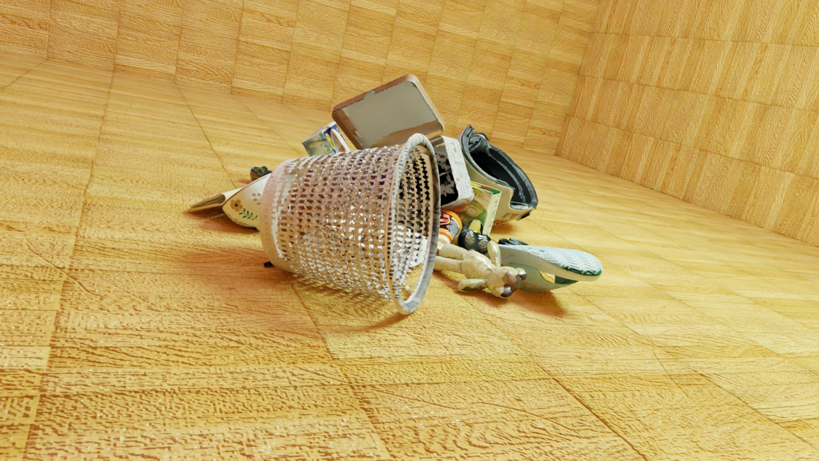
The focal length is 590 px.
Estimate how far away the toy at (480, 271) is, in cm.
90.4
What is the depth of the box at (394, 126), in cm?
109.5
